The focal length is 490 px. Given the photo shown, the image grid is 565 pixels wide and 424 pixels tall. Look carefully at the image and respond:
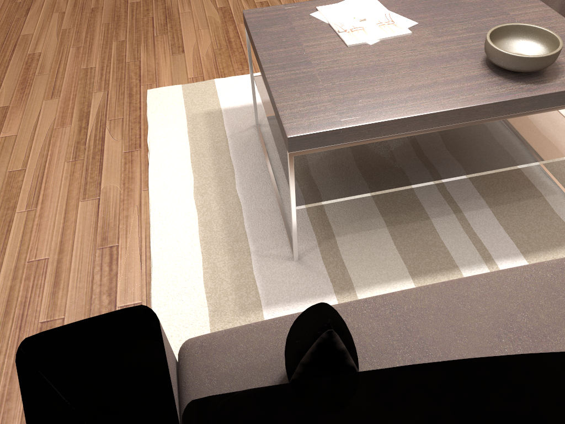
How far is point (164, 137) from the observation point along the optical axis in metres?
2.30

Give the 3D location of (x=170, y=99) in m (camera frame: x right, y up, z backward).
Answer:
(-0.58, 0.58, -2.53)

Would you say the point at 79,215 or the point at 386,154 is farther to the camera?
the point at 79,215

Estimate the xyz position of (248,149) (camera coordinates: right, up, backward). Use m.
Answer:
(-0.16, 0.28, -2.21)

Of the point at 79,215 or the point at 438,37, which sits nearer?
the point at 438,37

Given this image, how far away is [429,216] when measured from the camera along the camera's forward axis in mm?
1870

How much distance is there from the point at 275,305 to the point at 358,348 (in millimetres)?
744

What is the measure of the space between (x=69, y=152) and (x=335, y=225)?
1309mm

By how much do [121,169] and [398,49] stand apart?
50.1 inches

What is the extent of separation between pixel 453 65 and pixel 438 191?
558mm

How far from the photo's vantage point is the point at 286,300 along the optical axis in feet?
5.38

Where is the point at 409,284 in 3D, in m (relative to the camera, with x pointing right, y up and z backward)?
(0.43, -0.24, -1.66)

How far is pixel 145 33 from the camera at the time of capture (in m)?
3.09

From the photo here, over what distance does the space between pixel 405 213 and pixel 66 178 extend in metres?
1.46

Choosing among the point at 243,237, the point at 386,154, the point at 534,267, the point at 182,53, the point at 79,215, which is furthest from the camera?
the point at 182,53

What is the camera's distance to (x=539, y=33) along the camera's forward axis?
1558mm

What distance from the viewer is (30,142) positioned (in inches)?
92.4

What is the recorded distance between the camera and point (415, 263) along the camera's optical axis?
172cm

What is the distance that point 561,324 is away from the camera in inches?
35.8

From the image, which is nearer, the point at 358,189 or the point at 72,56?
the point at 358,189

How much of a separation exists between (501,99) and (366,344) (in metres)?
0.91

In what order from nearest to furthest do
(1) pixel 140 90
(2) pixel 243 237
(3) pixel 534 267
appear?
(3) pixel 534 267
(2) pixel 243 237
(1) pixel 140 90

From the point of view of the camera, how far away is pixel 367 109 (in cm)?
143
